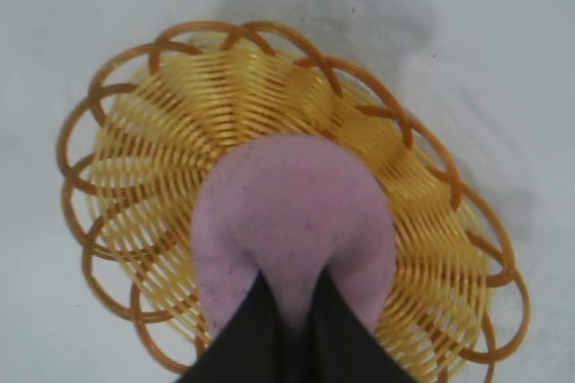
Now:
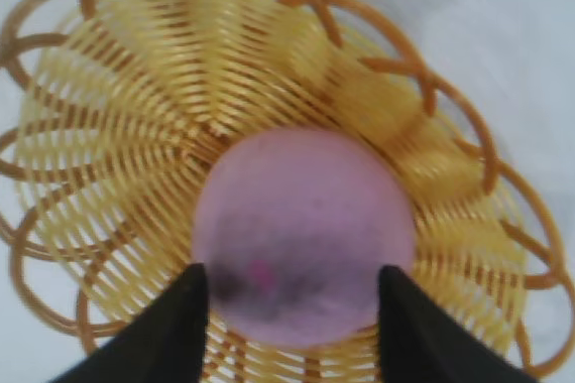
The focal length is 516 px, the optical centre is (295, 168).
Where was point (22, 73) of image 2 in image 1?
[101, 112]
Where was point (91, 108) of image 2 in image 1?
[146, 140]
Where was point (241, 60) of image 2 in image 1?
[264, 105]
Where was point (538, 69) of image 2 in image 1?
[493, 113]
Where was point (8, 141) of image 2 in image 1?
[86, 164]
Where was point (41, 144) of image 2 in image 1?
[109, 167]
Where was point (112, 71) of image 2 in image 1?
[165, 112]
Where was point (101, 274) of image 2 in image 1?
[149, 273]
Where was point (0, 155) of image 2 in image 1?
[79, 175]
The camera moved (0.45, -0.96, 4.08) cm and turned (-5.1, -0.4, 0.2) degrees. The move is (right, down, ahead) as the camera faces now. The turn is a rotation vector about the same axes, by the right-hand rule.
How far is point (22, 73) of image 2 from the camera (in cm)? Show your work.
Match in image 1: (101, 112)
Lens distortion: small
Without the rotation = (101, 112) rotated by (5.1, 0.4, -0.2) degrees = (102, 66)
Disparity in x = 102 - 22 = 80 px
Pixels from centre = 102 - 295 = -193 px
Depth = (focal length × move right - pixels from centre × move ahead) / disparity = (516 × 0.45 - (-193) × 4.08) / 80 = (232.2 - (-787.44)) / 80 = 1019.64 / 80 = 12.7 cm
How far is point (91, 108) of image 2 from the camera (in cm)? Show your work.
Match in image 1: (146, 140)
Lens distortion: small
Without the rotation = (146, 140) rotated by (5.1, 0.4, -0.2) degrees = (148, 94)
Disparity in x = 148 - 91 = 57 px
Pixels from centre = 148 - 295 = -147 px
Depth = (focal length × move right - pixels from centre × move ahead) / disparity = (516 × 0.45 - (-147) × 4.08) / 57 = (232.2 - (-599.76)) / 57 = 831.96 / 57 = 14.6 cm
